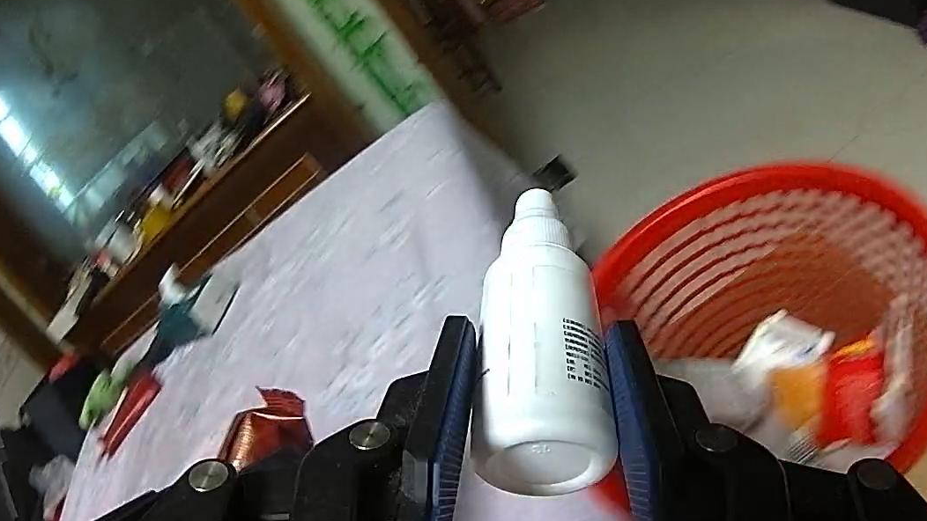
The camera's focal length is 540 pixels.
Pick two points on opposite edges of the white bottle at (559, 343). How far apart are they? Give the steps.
Physical span ≈ 2.6 cm
Edges: (481, 343), (603, 343)
Span in pixels = 603 - 481 = 122 px
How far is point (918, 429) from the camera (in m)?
0.149
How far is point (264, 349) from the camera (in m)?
0.545
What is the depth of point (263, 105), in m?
1.199
